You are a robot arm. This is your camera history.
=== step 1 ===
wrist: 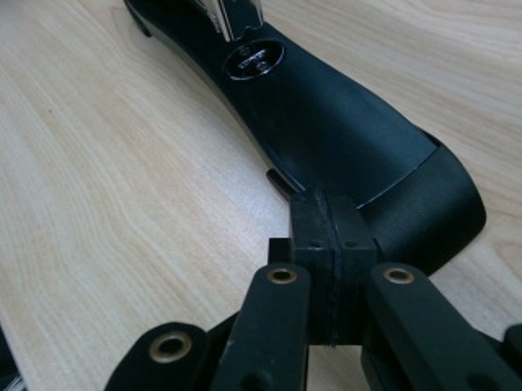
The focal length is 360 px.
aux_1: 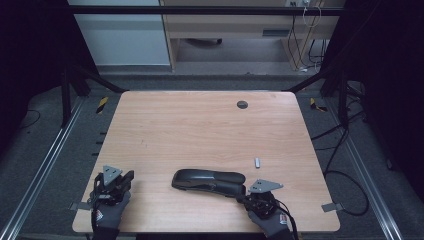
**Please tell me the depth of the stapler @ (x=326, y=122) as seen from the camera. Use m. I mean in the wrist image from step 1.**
Around 0.119 meters.

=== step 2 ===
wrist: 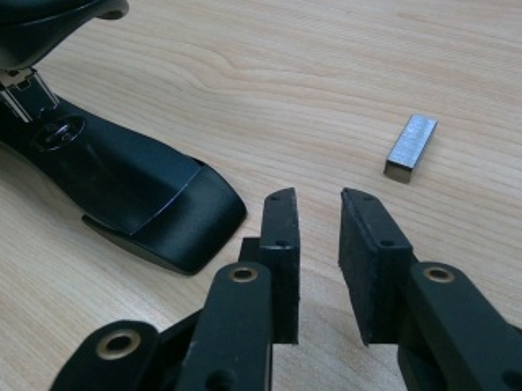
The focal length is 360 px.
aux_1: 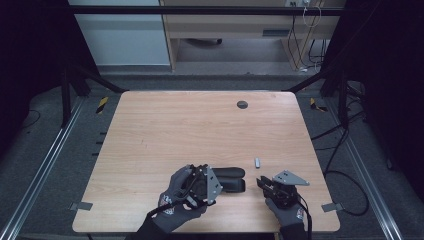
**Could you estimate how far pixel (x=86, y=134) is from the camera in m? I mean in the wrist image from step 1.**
Approximately 0.174 meters.

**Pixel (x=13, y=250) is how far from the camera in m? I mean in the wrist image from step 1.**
0.146 meters or so.

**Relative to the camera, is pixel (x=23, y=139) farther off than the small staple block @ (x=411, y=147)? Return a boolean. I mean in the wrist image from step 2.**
true

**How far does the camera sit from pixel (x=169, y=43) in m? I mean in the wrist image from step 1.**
Somewhere near 0.188 meters.

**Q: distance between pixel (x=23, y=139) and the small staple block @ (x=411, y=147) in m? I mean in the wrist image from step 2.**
~0.193 meters

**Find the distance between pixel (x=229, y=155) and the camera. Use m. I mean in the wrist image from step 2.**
0.183 meters, roughly.

